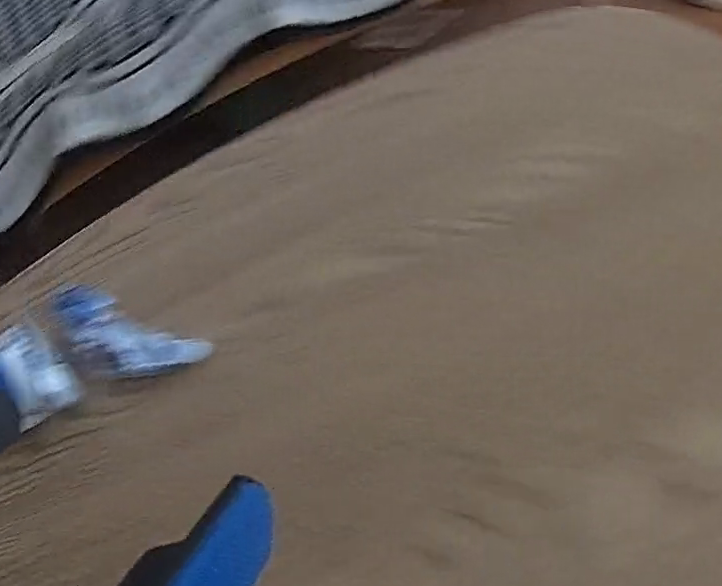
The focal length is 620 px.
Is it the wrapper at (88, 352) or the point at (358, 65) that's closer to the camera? The wrapper at (88, 352).
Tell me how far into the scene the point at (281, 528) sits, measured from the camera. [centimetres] Approx. 23.4 centimetres.
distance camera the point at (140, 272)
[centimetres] Approx. 40.5 centimetres.
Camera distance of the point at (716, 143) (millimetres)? Approx. 276 millimetres.
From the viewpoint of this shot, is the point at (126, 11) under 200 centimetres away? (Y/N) Y.
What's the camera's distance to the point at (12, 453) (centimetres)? Approx. 34.5 centimetres.
